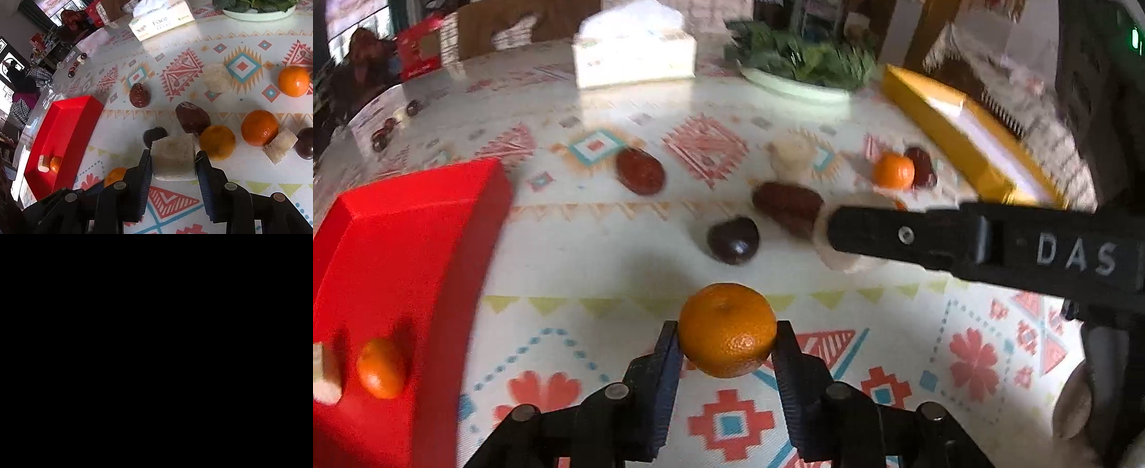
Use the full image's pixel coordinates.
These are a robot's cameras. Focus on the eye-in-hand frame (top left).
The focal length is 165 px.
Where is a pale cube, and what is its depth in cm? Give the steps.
Position in the image: (174, 156)
Opposite edges: (151, 157), (195, 157)
Apparent span = 195 - 151 = 44 px
Physical span ≈ 3.1 cm
Depth = focal length × physical span / apparent span = 165 × 3.1 / 44 = 11.6 cm
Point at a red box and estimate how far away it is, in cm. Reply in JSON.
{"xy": [60, 131], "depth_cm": 33.7}
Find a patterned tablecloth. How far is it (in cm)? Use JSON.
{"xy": [296, 194], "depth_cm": 10.0}
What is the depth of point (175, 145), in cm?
11.5
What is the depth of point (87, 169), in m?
0.228
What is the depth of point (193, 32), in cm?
29.6
